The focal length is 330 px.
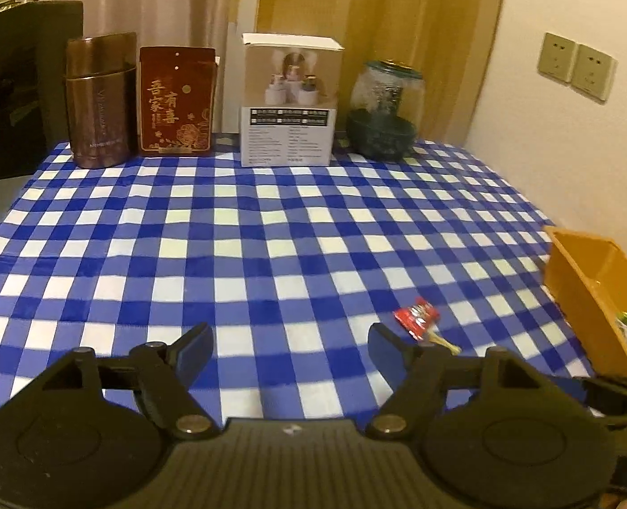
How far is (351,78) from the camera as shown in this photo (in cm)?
54.5

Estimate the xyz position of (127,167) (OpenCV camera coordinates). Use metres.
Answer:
(-0.264, -0.124, 0.411)

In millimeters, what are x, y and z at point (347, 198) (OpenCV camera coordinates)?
(44, -73, 432)

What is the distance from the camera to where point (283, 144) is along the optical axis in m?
0.46

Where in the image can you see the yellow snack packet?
(446, 343)

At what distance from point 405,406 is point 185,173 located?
0.43 m

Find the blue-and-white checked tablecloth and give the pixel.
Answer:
(255, 241)

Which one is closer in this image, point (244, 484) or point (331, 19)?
point (244, 484)

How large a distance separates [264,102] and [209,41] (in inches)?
39.53

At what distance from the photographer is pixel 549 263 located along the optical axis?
1.132ft

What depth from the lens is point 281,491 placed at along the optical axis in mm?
44

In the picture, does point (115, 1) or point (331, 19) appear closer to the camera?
point (331, 19)

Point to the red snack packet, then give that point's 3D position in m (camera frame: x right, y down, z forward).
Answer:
(416,315), at (0.090, 0.053, 0.278)

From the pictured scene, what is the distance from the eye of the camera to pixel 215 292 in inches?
10.96

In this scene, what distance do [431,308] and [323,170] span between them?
27.6 cm

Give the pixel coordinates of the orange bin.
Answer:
(586,304)

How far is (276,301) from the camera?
284mm

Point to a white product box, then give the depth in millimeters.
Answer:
[290,100], 415 millimeters

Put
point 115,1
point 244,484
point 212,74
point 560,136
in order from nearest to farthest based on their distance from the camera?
point 244,484, point 212,74, point 560,136, point 115,1

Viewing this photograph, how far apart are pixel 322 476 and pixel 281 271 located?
10.57 inches

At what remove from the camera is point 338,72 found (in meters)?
0.40

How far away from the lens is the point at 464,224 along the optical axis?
43.5cm

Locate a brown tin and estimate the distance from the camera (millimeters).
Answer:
(98, 100), 345 millimeters
